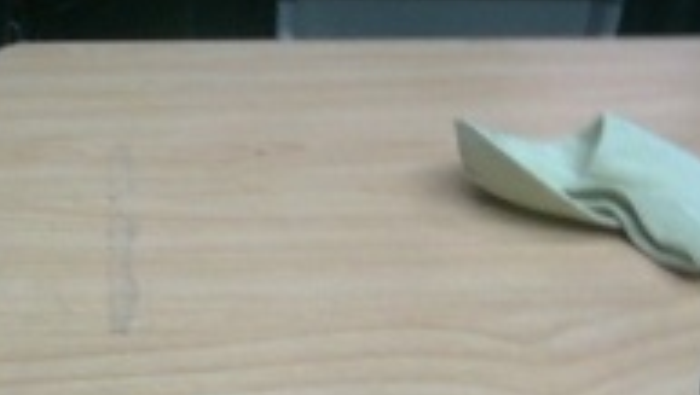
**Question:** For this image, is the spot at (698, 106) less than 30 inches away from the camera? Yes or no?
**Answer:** yes

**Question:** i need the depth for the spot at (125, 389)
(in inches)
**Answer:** 8 inches

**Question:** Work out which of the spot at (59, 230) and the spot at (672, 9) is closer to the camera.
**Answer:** the spot at (59, 230)

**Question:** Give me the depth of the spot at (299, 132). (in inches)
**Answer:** 16 inches

